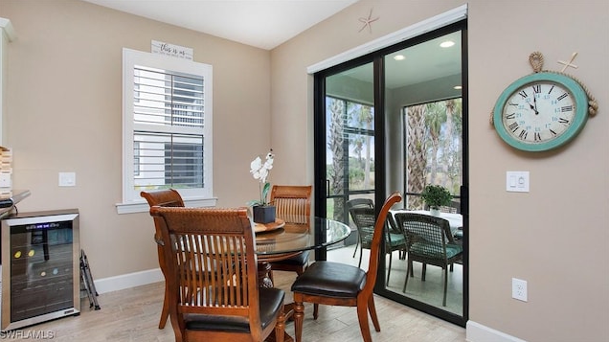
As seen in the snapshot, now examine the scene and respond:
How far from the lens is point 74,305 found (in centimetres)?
253

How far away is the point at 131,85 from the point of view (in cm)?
319

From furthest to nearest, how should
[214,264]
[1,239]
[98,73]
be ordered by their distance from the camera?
[98,73]
[1,239]
[214,264]

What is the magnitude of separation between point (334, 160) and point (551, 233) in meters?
2.12

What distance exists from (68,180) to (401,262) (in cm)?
320

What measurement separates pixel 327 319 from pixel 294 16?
2974 millimetres

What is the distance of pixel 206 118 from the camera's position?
3.69 m

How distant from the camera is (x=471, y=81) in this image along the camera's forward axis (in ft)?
7.09

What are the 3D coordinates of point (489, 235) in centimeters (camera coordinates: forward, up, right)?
(208, -43, 125)

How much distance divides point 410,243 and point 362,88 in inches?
62.5

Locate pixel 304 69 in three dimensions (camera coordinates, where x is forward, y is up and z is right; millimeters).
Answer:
(3666, 1206, 6)

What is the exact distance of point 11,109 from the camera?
2.65 metres

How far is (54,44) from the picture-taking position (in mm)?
2827

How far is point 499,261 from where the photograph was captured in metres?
2.03

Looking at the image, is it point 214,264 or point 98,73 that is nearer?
point 214,264

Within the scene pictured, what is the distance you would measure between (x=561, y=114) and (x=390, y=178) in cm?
138

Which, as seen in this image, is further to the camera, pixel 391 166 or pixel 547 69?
pixel 391 166

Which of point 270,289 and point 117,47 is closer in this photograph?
point 270,289

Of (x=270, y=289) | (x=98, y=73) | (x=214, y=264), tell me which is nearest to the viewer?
(x=214, y=264)

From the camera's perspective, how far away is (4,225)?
2278 mm

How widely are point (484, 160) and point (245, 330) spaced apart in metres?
1.83

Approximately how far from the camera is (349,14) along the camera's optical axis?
122 inches

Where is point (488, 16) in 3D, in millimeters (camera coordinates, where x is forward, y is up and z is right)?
(2062, 1028, 1230)
